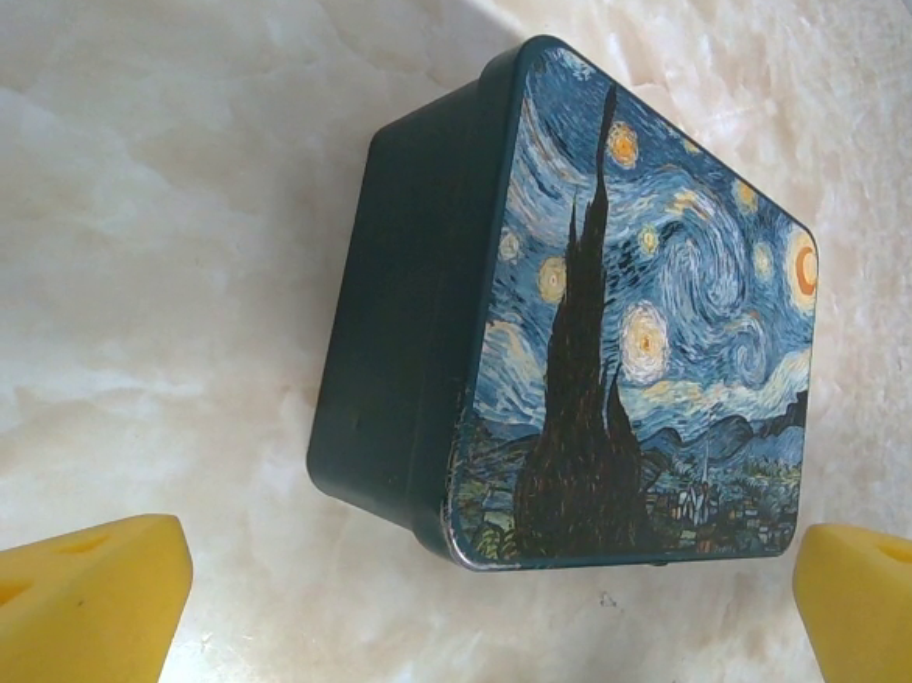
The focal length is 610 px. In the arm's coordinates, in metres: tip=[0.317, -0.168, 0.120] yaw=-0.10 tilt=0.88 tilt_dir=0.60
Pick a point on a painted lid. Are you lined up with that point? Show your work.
Painted lid: at (631, 430)
Going straight down, the gripper lands at: (236, 465)
Gap right in the picture ≈ 0.078 m
Gap up in the picture ≈ 0.011 m
Picture right, in the arm's axes = (cos(yaw), sin(yaw)) = (cos(-0.10), sin(-0.10)) = (0.995, -0.100)
Picture up, in the arm's axes = (-sin(yaw), cos(yaw)) = (0.100, 0.995)
Move = gap right · picture right + gap up · picture up = 0.078 · (0.995, -0.100) + 0.011 · (0.100, 0.995) = (0.079, 0.003) m
Target = tip + move = (0.317, -0.168) + (0.079, 0.003) = (0.396, -0.165) m
Length of the move = √(0.079² + 0.003²) = 0.079 m
Lined up (within 0.02 m)? 0.079 ≥ 0.02, so no
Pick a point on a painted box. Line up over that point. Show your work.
Painted box: at (565, 383)
Going straight down, the gripper lands at: (236, 465)
Gap right in the picture ≈ 0.051 m
Gap up in the picture ≈ 0.024 m
Picture right, in the arm's axes = (cos(yaw), sin(yaw)) = (cos(-0.10), sin(-0.10)) = (0.995, -0.100)
Picture up, in the arm's axes = (-sin(yaw), cos(yaw)) = (0.100, 0.995)
Move = gap right · picture right + gap up · picture up = 0.051 · (0.995, -0.100) + 0.024 · (0.100, 0.995) = (0.053, 0.019) m
Target = tip + move = (0.317, -0.168) + (0.053, 0.019) = (0.370, -0.149) m
Length of the move = √(0.053² + 0.019²) = 0.056 m
Lined up before the move (within 0.02 m)? 0.056 ≥ 0.02, so no
